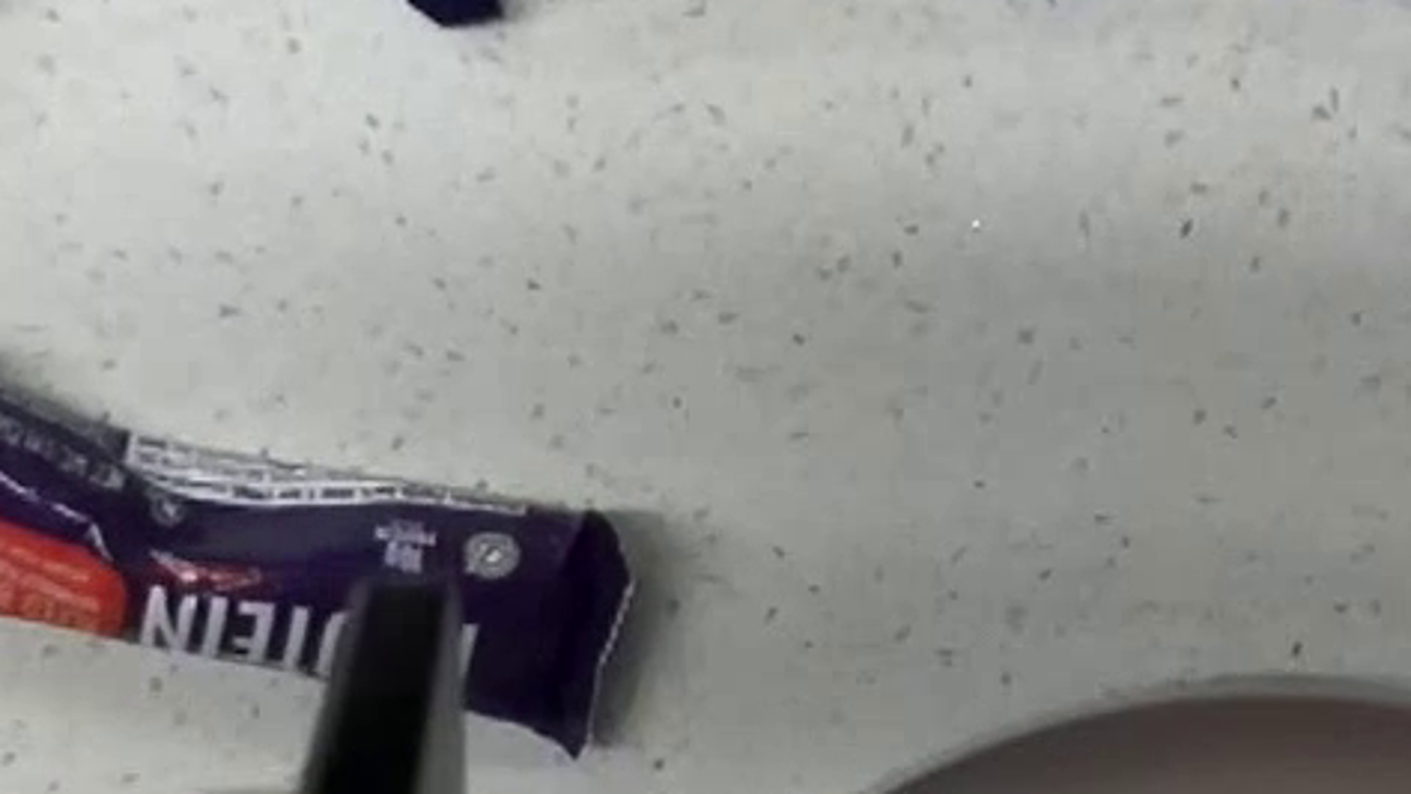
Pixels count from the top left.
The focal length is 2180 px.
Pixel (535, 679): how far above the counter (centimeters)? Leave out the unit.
1.8

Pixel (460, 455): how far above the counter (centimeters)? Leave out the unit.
0.0

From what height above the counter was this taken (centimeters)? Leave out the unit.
36.9

